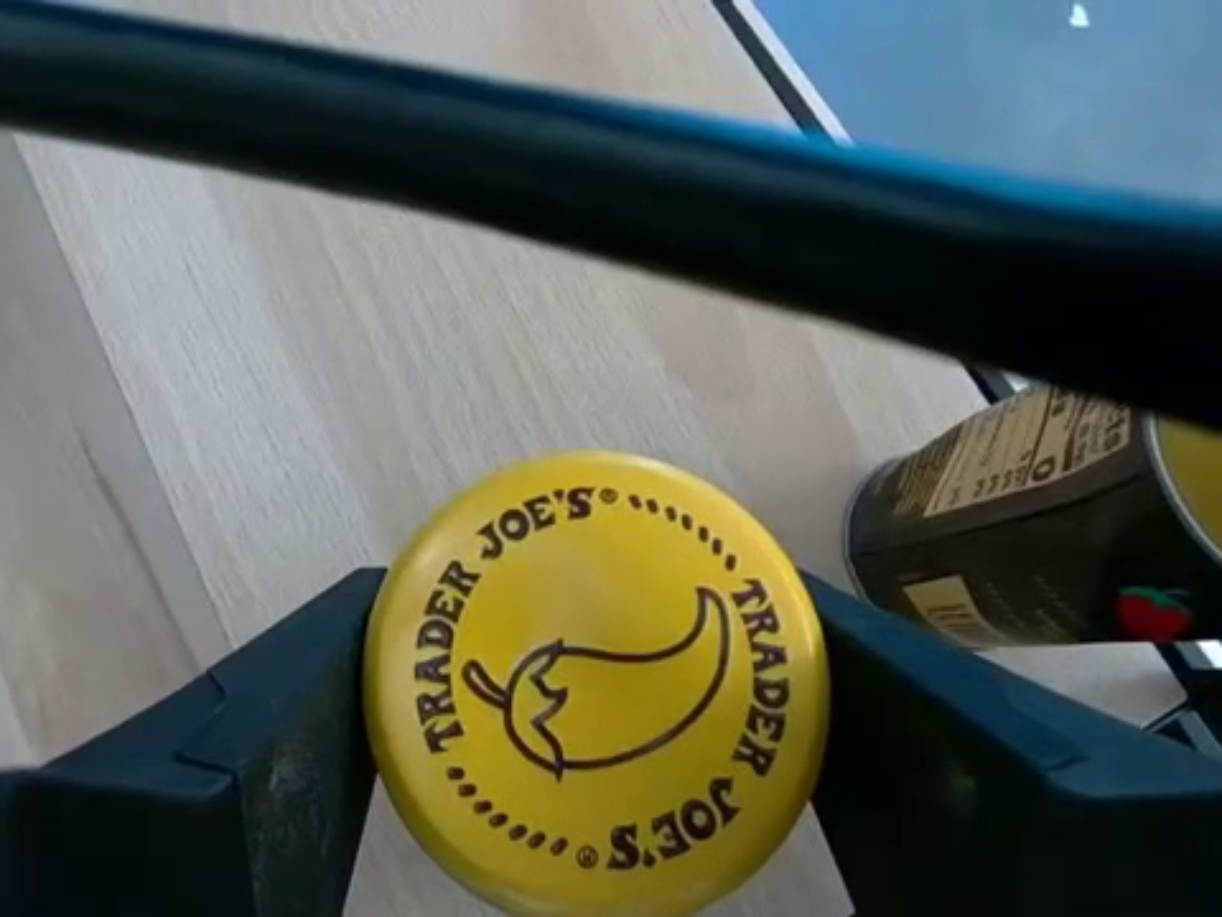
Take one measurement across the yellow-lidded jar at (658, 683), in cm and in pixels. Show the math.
Physical size ≈ 4.5 cm
Edges: (365, 683), (828, 683)
Size in pixels = 828 − 365 = 463 px
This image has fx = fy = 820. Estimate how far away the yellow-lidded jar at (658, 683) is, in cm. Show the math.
Depth = focal length × physical size ÷ size in pixels = 820 × 4.5 ÷ 463 = 8.0 cm
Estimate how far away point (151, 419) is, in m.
0.202
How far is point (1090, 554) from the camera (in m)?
0.131
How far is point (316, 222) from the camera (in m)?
0.216
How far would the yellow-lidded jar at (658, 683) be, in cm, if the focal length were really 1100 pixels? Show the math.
Depth = focal length × physical size ÷ size in pixels = 1100 × 4.5 ÷ 463 = 10.7 cm
